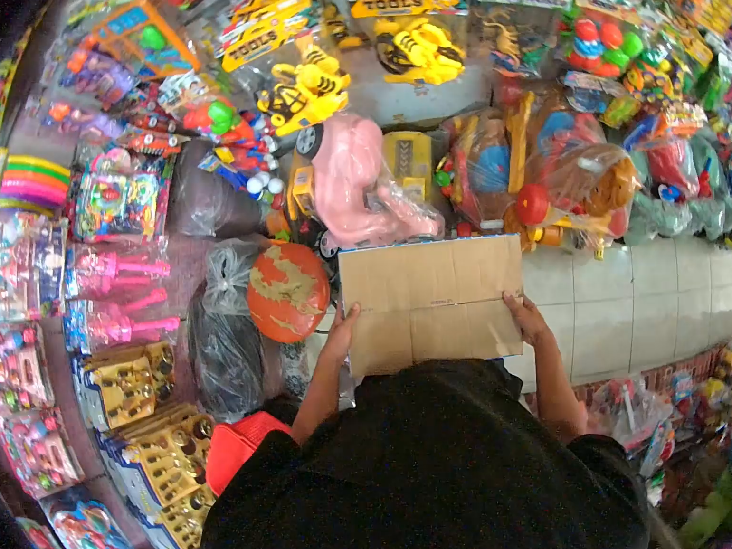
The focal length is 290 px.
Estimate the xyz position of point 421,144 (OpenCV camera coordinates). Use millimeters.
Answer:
(211, -520, 1067)

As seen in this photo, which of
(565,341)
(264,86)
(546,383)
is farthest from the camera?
(565,341)

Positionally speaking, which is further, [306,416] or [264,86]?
[264,86]

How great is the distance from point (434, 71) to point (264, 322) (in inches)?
36.99

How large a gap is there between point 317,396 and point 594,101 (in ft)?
3.725

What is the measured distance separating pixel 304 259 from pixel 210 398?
803 millimetres

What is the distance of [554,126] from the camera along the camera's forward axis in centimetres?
72.8

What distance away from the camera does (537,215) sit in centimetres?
73.9

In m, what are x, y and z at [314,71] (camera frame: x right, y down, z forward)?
(-0.116, -0.419, 0.491)

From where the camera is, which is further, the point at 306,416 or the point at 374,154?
the point at 374,154

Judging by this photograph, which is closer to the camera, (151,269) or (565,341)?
(151,269)

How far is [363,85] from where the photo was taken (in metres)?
1.080

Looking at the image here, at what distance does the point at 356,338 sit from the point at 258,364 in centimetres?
93.7

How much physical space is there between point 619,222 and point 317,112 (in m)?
0.939

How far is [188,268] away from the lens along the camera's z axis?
1.296 meters

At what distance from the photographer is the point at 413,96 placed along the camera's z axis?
111.8 cm

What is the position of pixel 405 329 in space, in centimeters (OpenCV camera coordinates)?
(7.8, 11.1, 57.9)

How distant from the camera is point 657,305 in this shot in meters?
0.962

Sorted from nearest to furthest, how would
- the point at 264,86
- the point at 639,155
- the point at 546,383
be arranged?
1. the point at 546,383
2. the point at 264,86
3. the point at 639,155

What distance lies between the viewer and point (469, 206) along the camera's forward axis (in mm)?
1108

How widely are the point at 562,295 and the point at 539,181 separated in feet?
2.305

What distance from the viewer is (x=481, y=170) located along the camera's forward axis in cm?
103.3

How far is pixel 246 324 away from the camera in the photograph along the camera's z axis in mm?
1309
